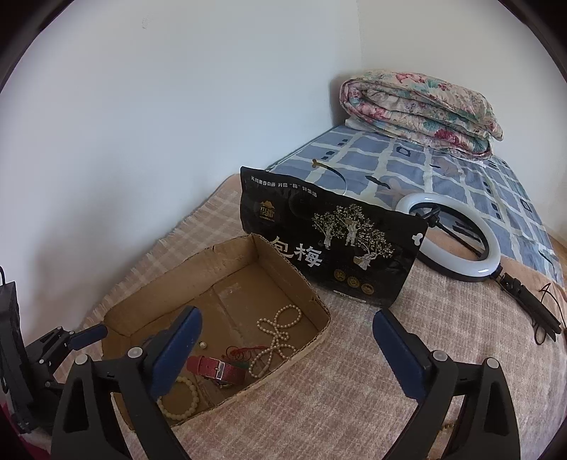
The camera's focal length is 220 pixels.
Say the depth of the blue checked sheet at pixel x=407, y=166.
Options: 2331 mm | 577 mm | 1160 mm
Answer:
577 mm
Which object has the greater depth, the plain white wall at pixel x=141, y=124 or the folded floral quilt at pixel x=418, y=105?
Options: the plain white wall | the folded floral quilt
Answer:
the folded floral quilt
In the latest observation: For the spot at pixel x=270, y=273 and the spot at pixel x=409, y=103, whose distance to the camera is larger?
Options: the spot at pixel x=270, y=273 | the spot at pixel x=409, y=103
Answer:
the spot at pixel x=409, y=103
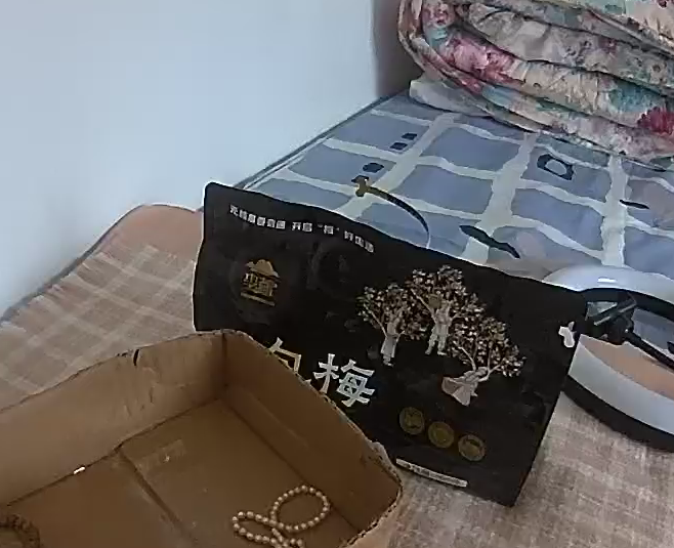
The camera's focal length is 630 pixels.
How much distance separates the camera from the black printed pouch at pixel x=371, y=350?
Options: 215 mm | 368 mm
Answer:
368 mm
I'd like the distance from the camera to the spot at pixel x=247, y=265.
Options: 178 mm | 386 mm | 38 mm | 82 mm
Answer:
386 mm
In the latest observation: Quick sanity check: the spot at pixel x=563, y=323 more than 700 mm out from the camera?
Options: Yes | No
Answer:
No
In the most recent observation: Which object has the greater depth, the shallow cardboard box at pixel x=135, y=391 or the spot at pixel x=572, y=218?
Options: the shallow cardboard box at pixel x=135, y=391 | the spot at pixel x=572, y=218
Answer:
the spot at pixel x=572, y=218
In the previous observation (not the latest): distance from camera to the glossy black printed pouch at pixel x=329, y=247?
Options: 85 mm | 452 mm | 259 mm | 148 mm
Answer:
259 mm
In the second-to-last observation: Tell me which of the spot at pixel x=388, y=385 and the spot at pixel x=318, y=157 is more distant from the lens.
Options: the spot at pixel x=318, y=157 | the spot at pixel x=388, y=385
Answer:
the spot at pixel x=318, y=157
